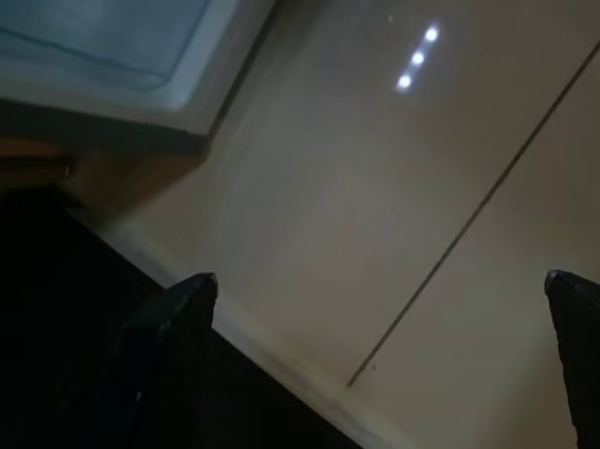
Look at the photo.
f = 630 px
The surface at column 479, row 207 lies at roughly 0.661 metres from the camera.
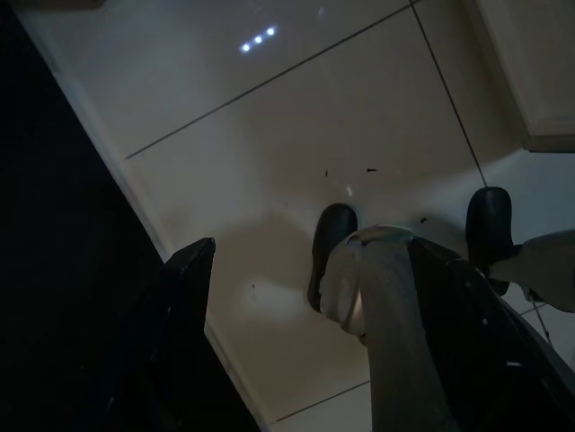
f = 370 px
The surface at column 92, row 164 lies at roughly 0.627 metres from the camera.
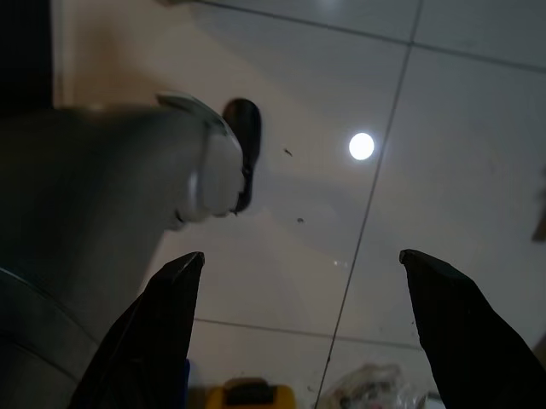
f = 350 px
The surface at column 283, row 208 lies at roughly 0.596 metres from the camera.
